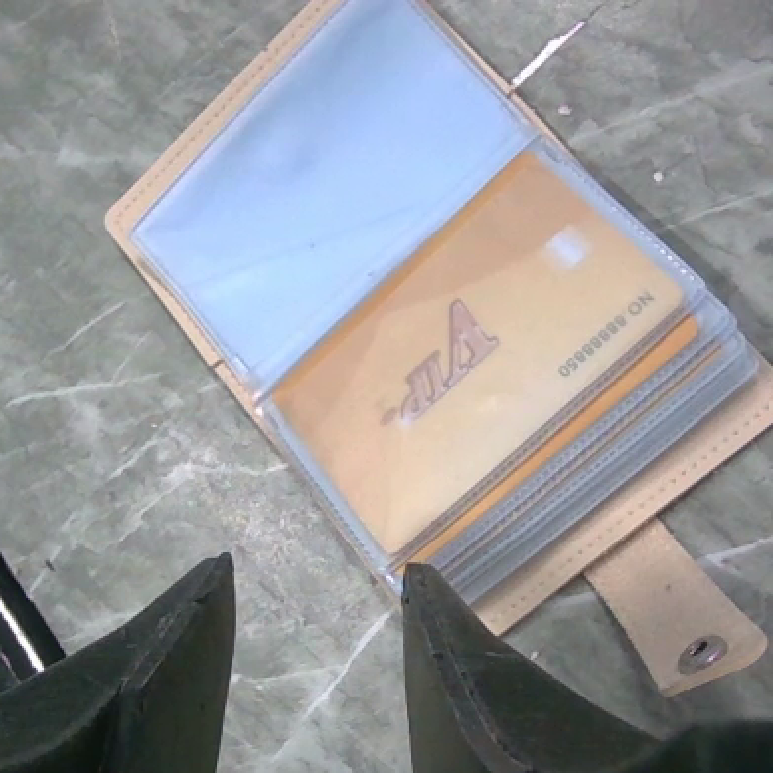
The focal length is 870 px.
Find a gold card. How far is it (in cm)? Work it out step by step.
Position in the image: (527, 303)
Edge pixels: (328, 479), (614, 224)
Size in pixels = √((614 - 328)² + (479 - 224)²) = 383 px
Actual size ≈ 8.7 cm
Depth = focal length · actual size / size in pixels = 870 · 8.7 / 383 = 19.8 cm
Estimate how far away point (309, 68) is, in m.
0.216
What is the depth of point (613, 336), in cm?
18.5
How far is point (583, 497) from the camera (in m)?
0.200
